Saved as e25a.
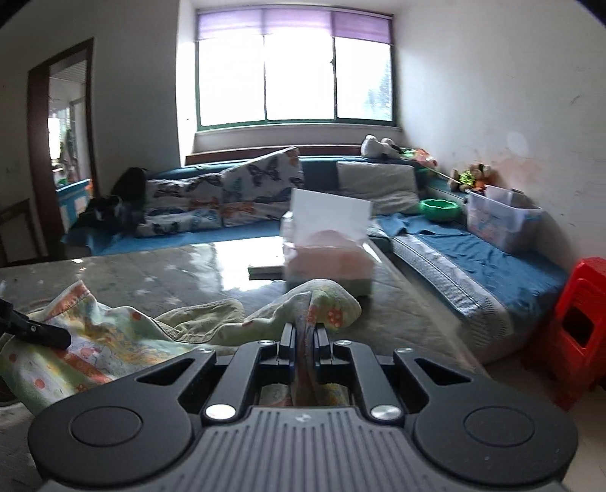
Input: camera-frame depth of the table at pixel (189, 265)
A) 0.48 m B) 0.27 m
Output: A
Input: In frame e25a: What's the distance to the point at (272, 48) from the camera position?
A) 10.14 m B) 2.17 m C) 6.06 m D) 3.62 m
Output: B
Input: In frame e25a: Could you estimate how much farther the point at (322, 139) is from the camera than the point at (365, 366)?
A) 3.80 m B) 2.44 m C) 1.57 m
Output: B
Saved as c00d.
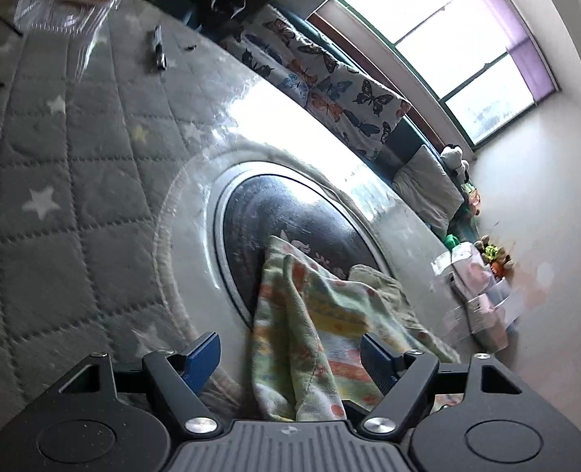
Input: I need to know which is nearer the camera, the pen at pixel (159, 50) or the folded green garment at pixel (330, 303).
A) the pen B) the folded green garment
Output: B
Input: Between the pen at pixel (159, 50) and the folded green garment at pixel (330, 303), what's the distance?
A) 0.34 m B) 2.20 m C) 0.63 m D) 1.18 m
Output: A
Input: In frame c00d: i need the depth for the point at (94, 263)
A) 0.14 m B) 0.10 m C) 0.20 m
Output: A
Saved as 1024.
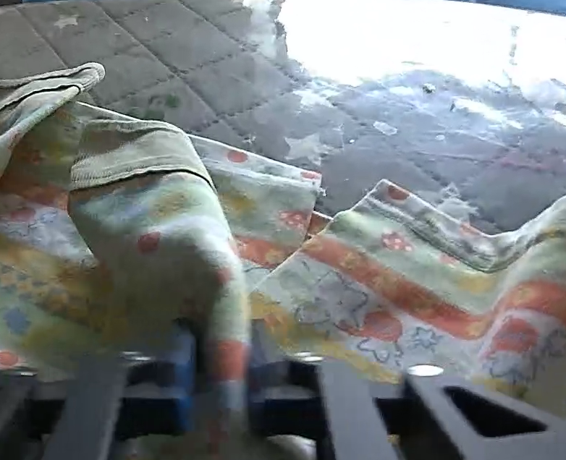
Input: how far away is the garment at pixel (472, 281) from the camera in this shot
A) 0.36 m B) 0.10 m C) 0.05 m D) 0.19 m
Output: D
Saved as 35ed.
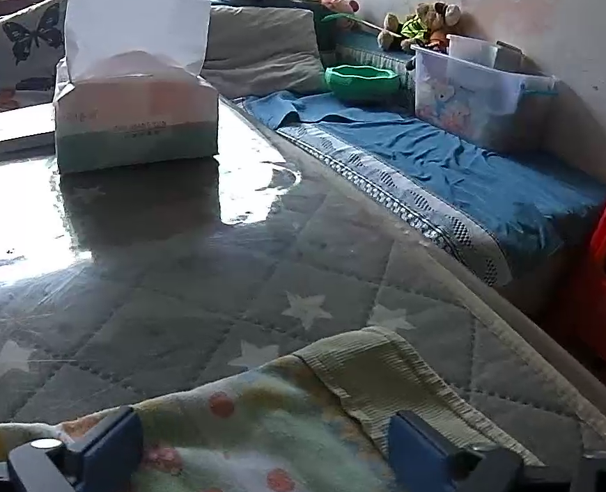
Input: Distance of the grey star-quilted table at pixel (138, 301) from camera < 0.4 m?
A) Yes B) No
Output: A
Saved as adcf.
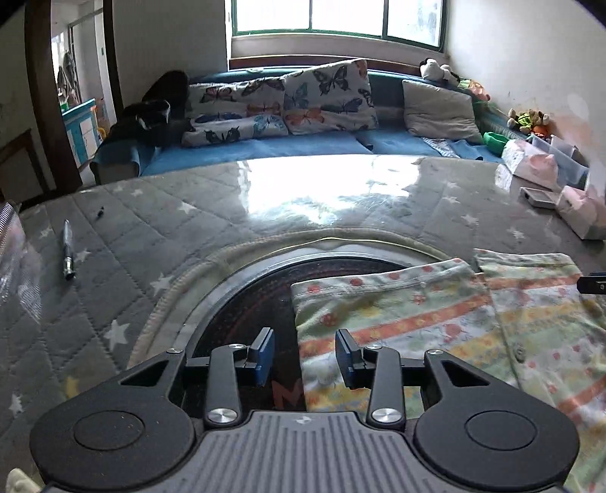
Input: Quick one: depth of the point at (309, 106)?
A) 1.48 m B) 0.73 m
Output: A
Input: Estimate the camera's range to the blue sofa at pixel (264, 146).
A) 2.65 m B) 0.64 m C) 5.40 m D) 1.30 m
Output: D
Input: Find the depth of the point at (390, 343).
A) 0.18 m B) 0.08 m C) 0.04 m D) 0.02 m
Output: A
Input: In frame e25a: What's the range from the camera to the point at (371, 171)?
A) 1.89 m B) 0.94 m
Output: A
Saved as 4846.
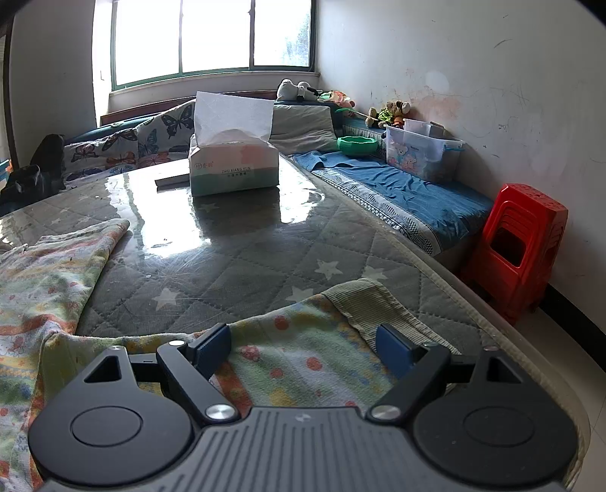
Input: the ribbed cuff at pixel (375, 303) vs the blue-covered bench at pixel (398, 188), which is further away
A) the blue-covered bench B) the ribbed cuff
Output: A
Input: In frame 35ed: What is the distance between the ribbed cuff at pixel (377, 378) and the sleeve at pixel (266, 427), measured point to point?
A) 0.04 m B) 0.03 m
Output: A
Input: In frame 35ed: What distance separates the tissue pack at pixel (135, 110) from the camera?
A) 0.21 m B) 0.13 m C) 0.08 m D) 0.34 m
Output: D
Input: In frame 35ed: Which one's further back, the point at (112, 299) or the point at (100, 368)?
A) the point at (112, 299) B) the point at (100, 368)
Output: A
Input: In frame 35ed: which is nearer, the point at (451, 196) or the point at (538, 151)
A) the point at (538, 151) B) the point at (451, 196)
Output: B
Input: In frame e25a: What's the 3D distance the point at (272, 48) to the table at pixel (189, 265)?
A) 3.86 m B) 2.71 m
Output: B
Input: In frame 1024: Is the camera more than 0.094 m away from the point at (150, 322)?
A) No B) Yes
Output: B
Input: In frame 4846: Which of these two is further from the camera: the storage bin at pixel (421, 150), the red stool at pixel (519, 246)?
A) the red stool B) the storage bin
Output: B
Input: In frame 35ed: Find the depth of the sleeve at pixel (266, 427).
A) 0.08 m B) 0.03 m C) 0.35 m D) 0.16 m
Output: D
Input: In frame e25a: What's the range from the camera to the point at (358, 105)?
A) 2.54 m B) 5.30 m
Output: A
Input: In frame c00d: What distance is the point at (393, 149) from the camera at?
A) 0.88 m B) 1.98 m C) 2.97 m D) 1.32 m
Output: B
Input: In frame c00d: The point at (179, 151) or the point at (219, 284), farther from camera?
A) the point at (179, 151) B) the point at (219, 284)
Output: A
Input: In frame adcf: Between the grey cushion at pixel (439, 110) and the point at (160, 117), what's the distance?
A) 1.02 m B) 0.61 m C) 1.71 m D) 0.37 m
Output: C
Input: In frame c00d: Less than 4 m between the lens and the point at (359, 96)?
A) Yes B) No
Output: A
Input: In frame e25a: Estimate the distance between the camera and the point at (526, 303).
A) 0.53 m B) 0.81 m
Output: B
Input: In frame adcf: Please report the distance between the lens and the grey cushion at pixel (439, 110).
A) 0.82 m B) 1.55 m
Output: B
